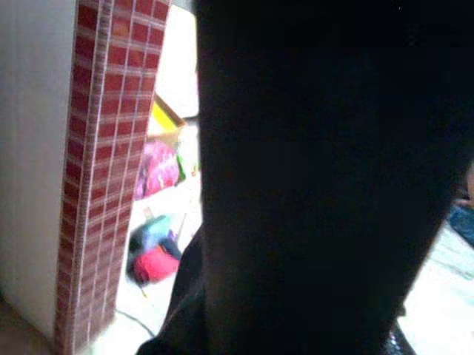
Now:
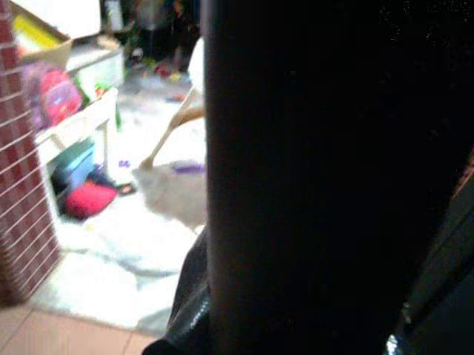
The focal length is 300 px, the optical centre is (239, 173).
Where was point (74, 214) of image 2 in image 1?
[137, 276]
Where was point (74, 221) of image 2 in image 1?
[135, 284]
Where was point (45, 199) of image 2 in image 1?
[121, 262]
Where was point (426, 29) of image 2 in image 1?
out of view
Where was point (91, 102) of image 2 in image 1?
[185, 179]
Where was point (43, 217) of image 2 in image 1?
[113, 278]
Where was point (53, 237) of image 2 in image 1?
[114, 298]
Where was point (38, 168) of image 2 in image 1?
[126, 235]
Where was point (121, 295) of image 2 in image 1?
out of view
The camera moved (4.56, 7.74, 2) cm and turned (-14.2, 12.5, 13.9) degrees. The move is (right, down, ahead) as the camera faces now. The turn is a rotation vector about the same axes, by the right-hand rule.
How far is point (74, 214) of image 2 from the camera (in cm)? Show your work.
Match in image 1: (137, 276)
Lens distortion: small
Corrected for the turn = (137, 276) rotated by (14.2, -12.5, -13.9) degrees = (88, 234)
Parallax in y = 234 - 214 = 20 px
Pixels from centre = 234 - 173 = 61 px
Depth = (focal length * move down - pixels from centre * move ahead) / parallax = (300 * 7.74 - 61 * 2) / 20 = (2322 - 122) / 20 = 2200 / 20 = 110.0 cm
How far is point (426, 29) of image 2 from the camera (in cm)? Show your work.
Match in image 1: out of view, so can't triangulate
Depth: about 4.5 cm
